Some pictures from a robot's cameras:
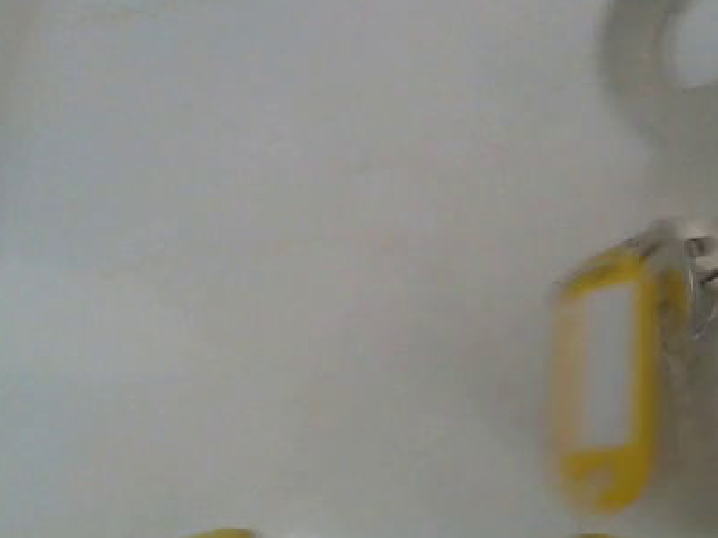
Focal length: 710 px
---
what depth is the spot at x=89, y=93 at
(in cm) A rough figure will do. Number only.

25

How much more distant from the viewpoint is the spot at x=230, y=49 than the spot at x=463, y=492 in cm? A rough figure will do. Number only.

6

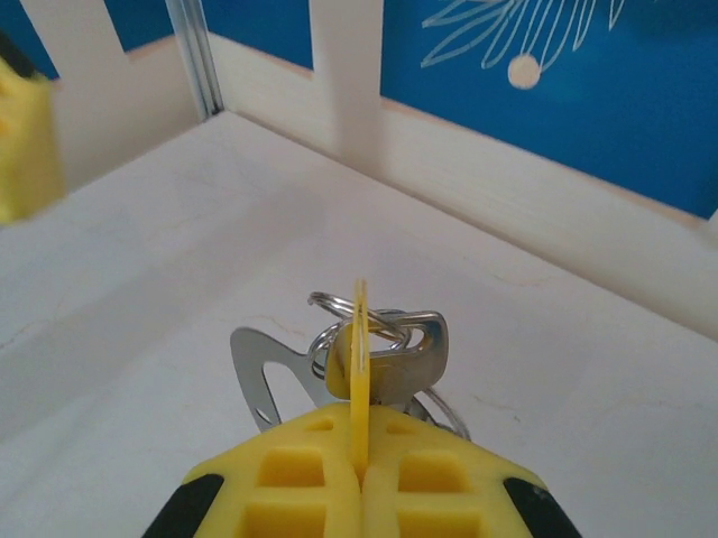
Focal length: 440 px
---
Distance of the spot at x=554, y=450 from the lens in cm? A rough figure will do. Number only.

42

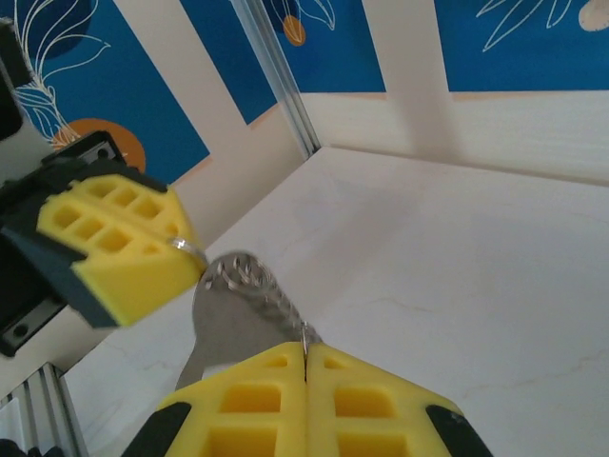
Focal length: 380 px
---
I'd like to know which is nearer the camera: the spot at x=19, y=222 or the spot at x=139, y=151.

spot at x=19, y=222

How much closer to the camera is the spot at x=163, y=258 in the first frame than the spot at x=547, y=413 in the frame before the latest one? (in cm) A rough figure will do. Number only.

23

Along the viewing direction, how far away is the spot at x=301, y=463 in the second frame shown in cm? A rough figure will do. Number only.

7

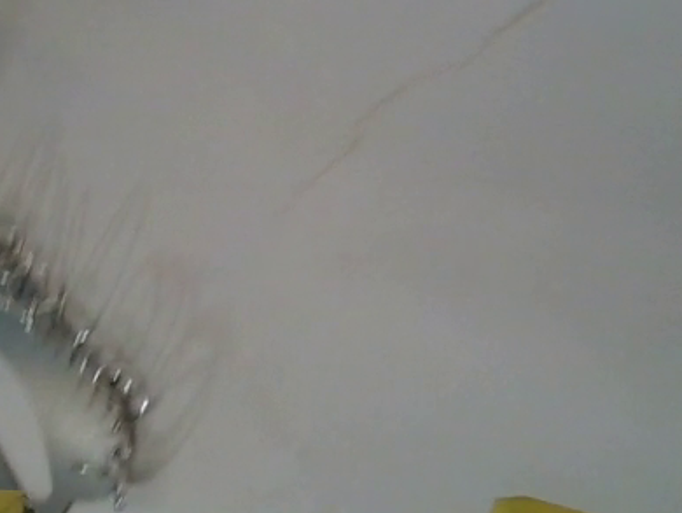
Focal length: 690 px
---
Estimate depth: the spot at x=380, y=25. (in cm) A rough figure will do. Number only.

23

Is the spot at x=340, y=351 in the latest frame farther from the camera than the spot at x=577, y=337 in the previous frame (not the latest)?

nope

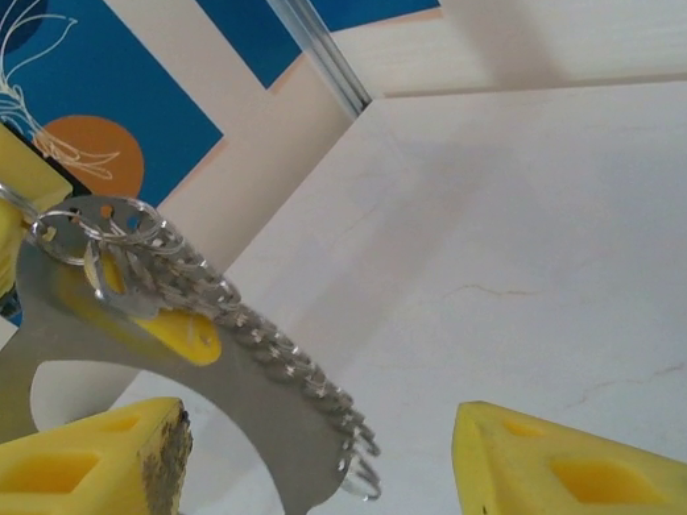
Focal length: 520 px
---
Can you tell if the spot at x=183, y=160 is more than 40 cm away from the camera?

yep

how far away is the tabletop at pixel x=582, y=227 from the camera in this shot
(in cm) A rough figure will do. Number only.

49

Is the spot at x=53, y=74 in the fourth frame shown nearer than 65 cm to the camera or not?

yep

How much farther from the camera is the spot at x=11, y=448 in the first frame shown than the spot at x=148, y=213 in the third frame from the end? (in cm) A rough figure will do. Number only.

9

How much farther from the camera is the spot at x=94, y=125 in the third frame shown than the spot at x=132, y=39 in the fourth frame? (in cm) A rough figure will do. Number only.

35

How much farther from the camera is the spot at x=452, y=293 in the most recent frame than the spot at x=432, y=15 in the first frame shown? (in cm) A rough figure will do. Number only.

34

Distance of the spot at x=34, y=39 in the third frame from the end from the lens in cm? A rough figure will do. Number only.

56

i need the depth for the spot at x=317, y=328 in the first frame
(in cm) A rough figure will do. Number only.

18

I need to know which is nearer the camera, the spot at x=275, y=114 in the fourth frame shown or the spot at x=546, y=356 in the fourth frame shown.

spot at x=546, y=356 in the fourth frame shown

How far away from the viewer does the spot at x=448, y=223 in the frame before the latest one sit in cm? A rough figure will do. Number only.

20

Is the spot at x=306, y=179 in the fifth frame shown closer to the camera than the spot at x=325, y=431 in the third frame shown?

nope

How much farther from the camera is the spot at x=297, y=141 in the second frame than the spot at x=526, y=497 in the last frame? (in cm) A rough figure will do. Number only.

73

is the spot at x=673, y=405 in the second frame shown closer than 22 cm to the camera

nope

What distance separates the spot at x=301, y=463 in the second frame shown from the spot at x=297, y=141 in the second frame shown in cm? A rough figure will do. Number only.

77

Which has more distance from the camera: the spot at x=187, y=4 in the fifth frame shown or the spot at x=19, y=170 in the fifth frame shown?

spot at x=187, y=4 in the fifth frame shown

